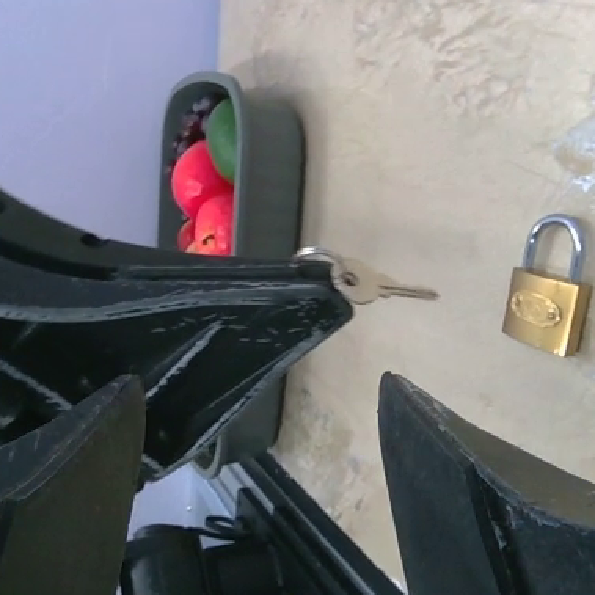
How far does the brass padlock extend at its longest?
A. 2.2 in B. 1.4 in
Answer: A
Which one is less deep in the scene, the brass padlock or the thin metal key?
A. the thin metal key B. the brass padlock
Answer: A
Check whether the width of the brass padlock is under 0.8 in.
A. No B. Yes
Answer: A
